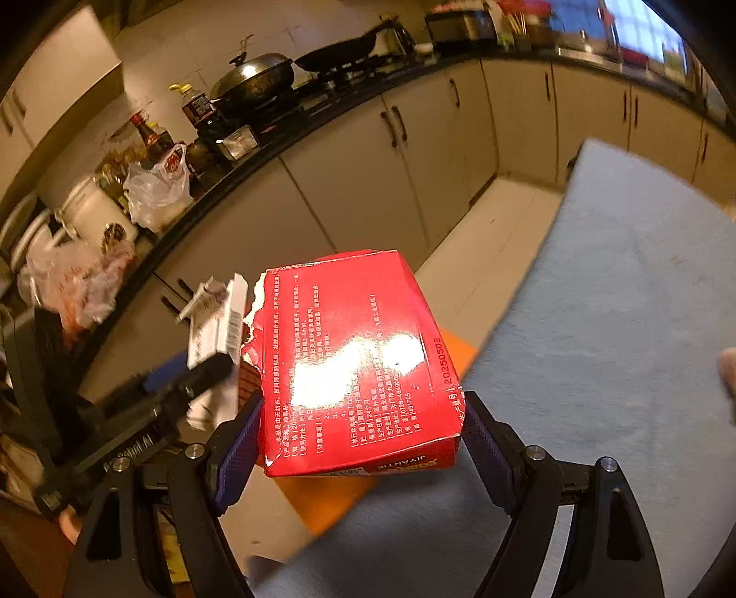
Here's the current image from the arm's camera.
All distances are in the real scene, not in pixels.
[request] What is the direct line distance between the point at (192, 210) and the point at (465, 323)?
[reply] Looks like 37.2 inches.
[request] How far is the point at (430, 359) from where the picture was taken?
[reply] Around 4.5 inches.
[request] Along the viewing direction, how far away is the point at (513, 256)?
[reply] Maybe 42.6 inches.
